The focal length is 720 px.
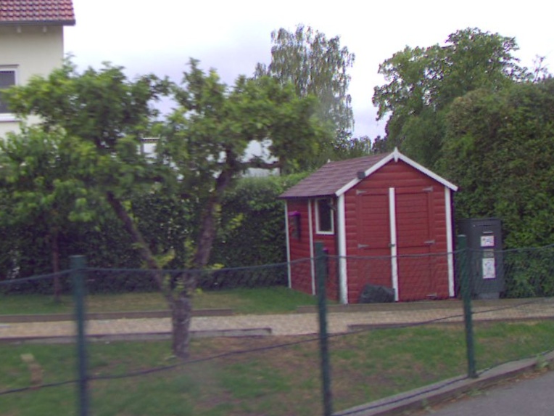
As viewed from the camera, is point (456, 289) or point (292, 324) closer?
point (292, 324)

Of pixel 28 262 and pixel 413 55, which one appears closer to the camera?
pixel 28 262

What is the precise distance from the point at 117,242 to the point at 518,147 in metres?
6.82

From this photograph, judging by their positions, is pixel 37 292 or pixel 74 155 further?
pixel 37 292

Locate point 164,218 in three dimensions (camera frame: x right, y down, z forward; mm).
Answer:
(-2121, 196, 13396)

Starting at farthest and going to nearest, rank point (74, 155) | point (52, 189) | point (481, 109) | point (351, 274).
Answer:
point (481, 109) > point (351, 274) > point (52, 189) > point (74, 155)

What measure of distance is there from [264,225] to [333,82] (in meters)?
42.4

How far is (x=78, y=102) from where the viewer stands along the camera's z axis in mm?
7548

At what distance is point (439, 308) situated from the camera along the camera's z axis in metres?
11.2

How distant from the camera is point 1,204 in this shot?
11704 millimetres

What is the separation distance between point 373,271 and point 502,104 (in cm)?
321

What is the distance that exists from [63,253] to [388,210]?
5.71 meters

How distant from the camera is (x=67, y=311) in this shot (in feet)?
32.0

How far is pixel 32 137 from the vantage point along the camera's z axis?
10369mm

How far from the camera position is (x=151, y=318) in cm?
977

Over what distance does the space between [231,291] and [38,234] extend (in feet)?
12.0

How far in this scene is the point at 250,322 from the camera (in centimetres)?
951

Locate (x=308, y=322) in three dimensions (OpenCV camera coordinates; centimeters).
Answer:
(38, 143, 961)

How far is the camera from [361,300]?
11.2 meters

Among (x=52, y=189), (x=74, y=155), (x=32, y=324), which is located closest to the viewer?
(x=74, y=155)

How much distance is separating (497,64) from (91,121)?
64393 millimetres

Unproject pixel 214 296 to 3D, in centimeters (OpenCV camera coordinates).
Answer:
(-109, 146, 1235)

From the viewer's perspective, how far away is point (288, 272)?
14.4 meters
